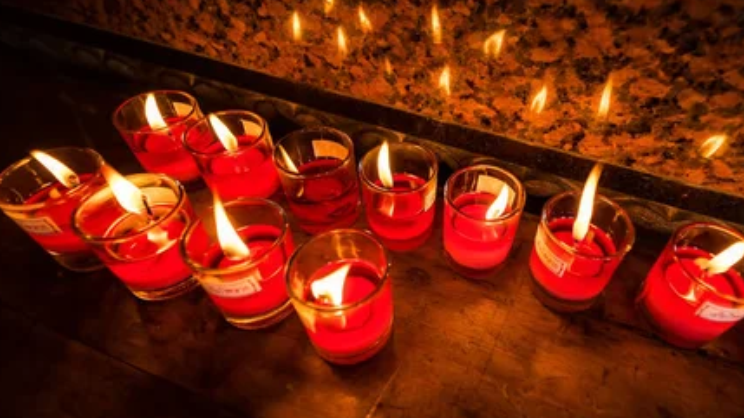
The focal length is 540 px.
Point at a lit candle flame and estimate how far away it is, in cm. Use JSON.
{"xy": [587, 205], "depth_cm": 22.6}
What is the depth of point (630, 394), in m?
0.220
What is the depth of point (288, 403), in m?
0.215
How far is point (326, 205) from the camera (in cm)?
25.6
